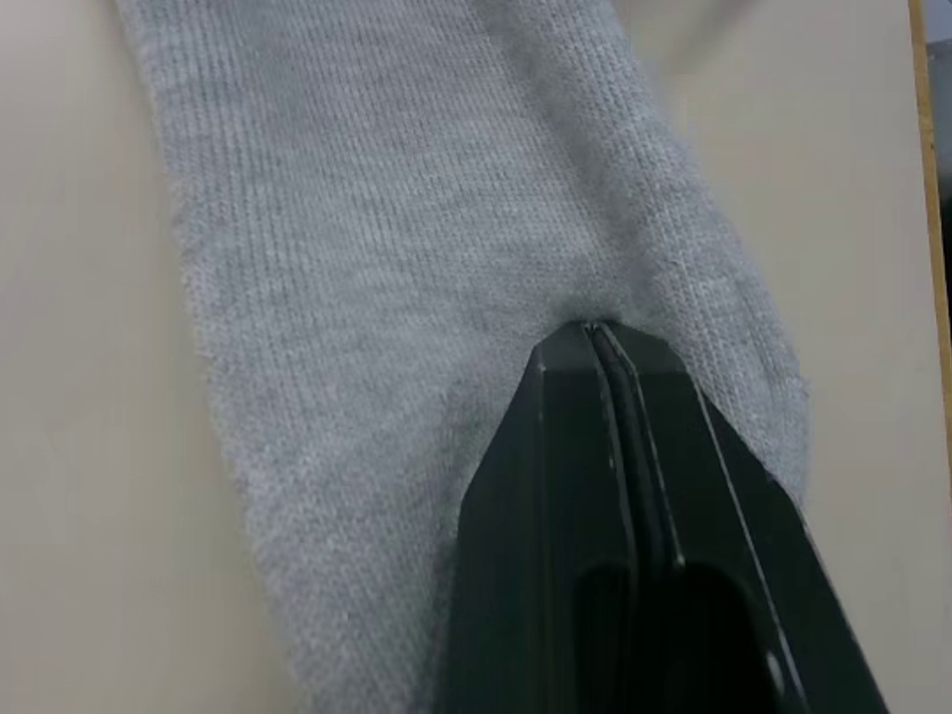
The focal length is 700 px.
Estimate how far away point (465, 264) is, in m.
0.095
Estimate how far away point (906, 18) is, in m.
0.131
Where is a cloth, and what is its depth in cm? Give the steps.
Pixel: (424, 165)
Edges: (190, 302), (687, 150)
Span in the image = √((687 − 190)² + (302 − 150)²) = 520 px
True span ≈ 6.6 cm
Depth = focal length × true span ÷ span in the image = 700 × 6.6 ÷ 520 = 8.9 cm
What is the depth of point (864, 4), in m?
0.128
